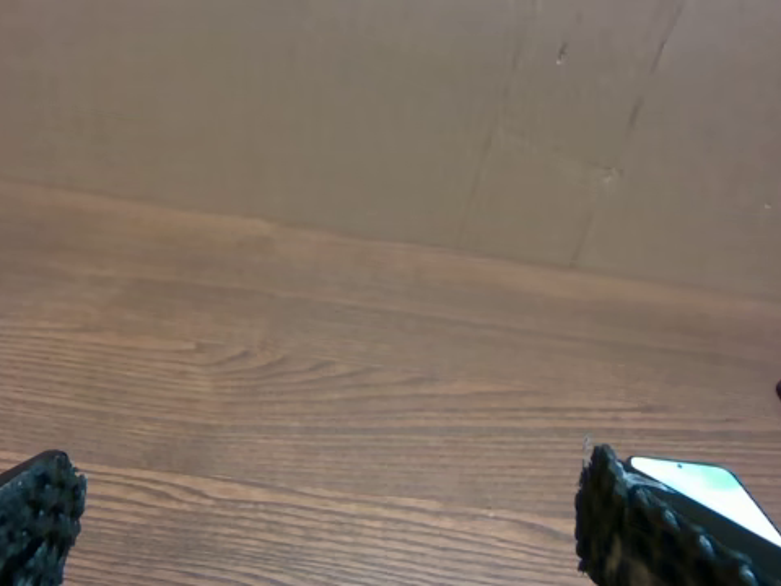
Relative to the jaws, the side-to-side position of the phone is 24 cm to the right.
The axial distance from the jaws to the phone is 19 cm.
